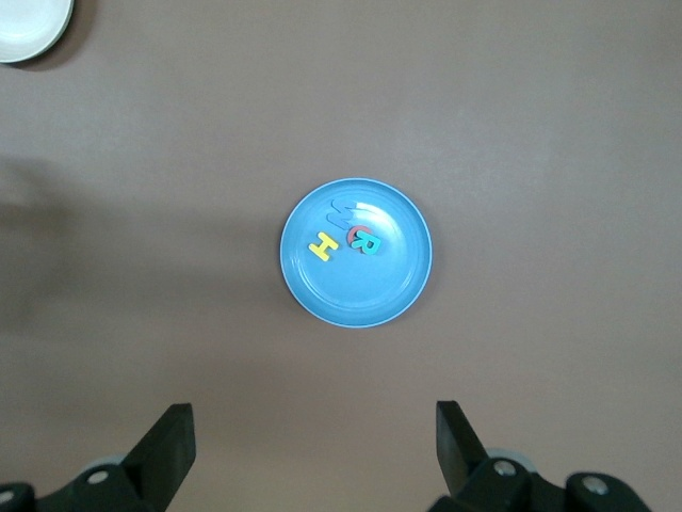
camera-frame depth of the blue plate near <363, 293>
56.0 cm
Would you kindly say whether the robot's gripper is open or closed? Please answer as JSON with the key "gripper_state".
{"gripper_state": "open"}
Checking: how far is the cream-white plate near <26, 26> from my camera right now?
53.6 cm
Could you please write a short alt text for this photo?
A robot gripper faces a round plate holding a few colourful letter shapes on a plain surface.
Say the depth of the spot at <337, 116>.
53.5 cm
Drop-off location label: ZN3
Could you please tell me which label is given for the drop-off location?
ZN3
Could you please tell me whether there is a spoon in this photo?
No, there isn't.
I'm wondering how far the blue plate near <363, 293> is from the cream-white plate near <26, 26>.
56.5 cm
